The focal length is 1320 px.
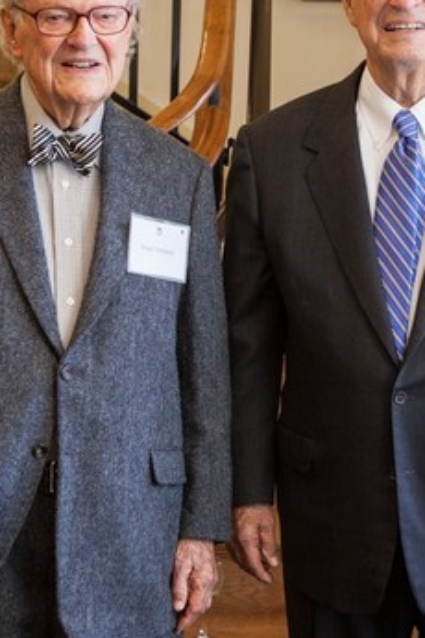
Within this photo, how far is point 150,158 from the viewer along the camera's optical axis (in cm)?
180

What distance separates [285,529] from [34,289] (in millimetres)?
581

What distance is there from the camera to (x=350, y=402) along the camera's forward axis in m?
1.85

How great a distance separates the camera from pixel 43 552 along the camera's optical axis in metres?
1.71

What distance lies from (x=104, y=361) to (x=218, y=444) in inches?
8.6

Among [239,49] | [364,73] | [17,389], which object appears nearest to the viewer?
[17,389]

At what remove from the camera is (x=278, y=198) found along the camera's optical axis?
6.28 ft

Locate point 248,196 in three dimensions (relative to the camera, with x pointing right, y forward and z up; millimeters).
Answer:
(53, 1934, 179)

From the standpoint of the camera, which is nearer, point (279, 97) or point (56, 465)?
point (56, 465)

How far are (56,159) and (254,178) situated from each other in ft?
1.10

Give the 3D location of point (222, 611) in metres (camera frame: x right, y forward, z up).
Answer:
(0.02, 3.02, -0.66)

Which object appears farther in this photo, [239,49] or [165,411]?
[239,49]

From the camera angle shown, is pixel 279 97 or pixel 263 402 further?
pixel 279 97

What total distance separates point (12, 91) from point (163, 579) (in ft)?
2.27

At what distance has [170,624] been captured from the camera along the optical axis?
1781mm

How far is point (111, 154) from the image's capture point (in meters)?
1.76

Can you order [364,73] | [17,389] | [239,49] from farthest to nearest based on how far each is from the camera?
[239,49] > [364,73] > [17,389]

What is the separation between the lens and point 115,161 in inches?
69.3

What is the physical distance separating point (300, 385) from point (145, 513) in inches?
12.4

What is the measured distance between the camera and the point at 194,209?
1.80 metres

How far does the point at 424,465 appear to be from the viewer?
1837 mm

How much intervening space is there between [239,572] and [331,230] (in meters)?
1.36

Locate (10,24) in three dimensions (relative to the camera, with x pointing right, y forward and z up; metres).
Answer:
(-0.27, 1.73, 0.39)
